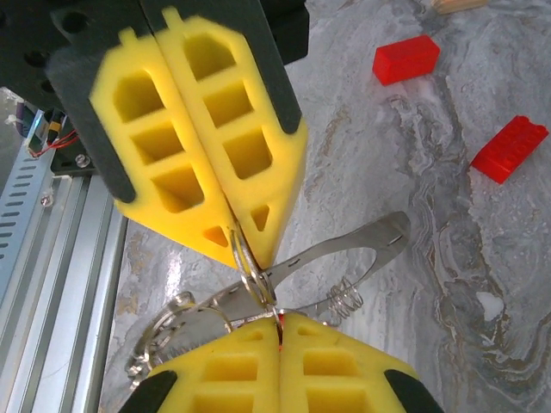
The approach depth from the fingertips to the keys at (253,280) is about 0.2 in.
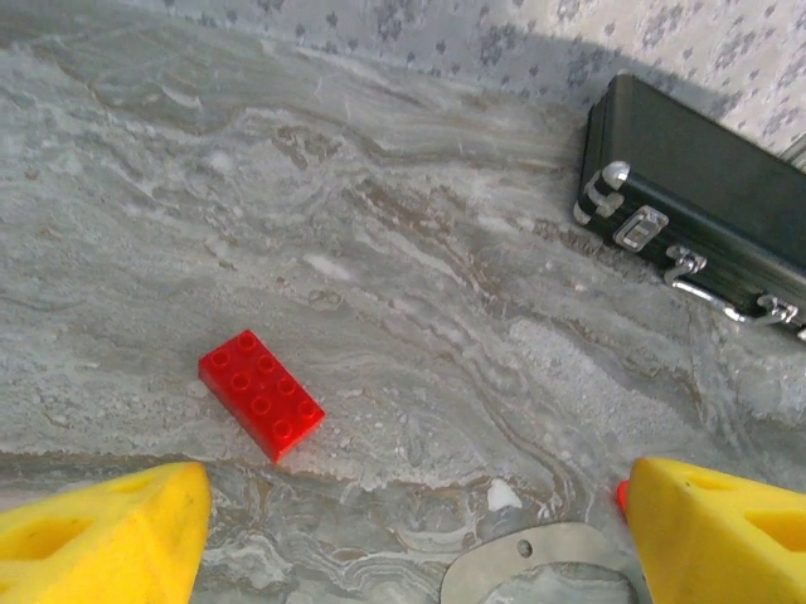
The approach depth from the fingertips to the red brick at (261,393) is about 5.3 in.
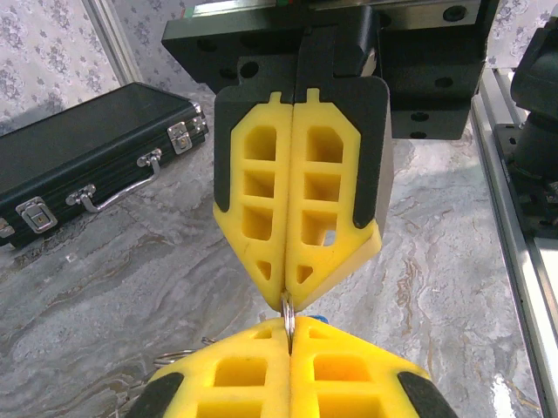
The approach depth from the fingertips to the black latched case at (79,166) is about 12.2 in.
